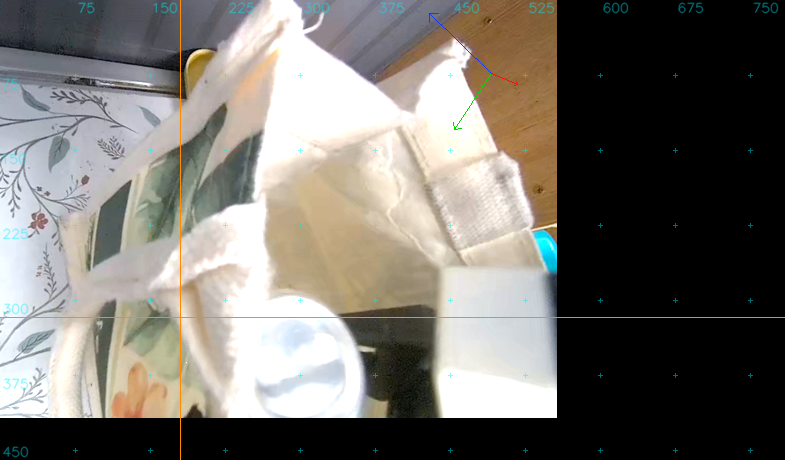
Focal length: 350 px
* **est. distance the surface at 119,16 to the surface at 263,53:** 29.3 cm
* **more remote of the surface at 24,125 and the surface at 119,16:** The surface at 119,16
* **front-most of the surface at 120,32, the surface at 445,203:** The surface at 445,203
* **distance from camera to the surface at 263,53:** 10.1 cm
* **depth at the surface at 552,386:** 7.3 cm
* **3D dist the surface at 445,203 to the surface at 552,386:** 9.9 cm
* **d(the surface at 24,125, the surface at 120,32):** 13.1 cm
